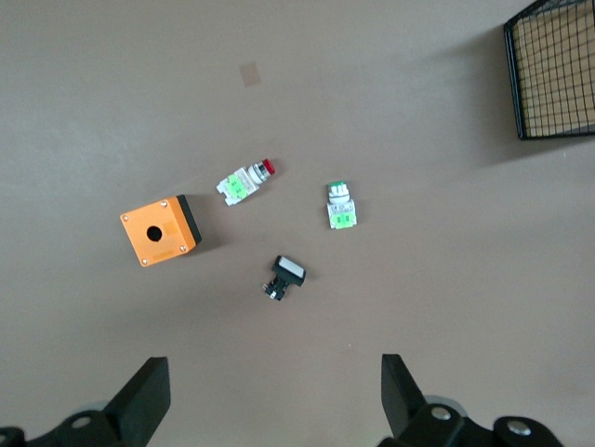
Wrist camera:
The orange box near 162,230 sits 36.9 centimetres from the gripper's fingertips.
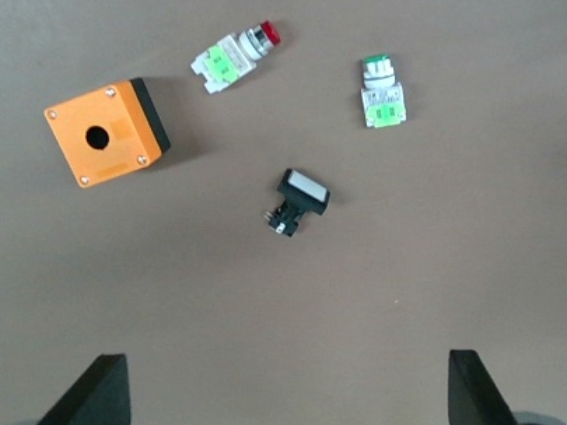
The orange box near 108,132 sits 37.2 centimetres from the gripper's fingertips.
